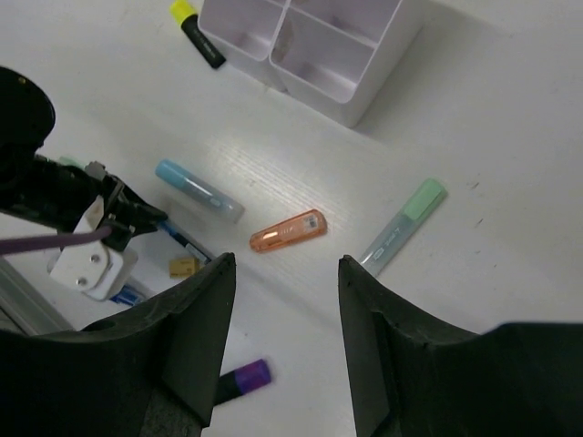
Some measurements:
| longest extent of the orange marker located at (308,225) (millimeters) | 87 |
| the orange marker located at (308,225) camera depth (millimeters) | 374 |
| the orange marker located at (308,225) grip opening (millimeters) | 24 |
| which farther the pale green marker located at (428,198) vs the yellow-black marker located at (185,14) | yellow-black marker |
| the orange marker located at (308,225) ↔ the pale green marker located at (428,198) distance (millimeters) | 123 |
